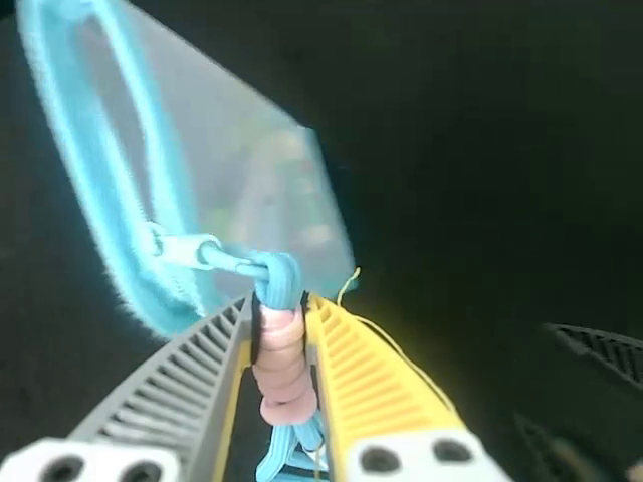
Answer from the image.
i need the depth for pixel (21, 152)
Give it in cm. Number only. 36.9
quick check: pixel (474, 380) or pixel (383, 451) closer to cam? pixel (383, 451)
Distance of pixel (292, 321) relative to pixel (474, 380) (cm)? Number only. 22.3
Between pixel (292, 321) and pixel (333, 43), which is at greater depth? pixel (333, 43)
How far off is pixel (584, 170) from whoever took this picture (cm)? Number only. 33.2
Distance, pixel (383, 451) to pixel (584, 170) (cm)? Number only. 32.7
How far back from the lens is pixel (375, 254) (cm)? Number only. 33.2
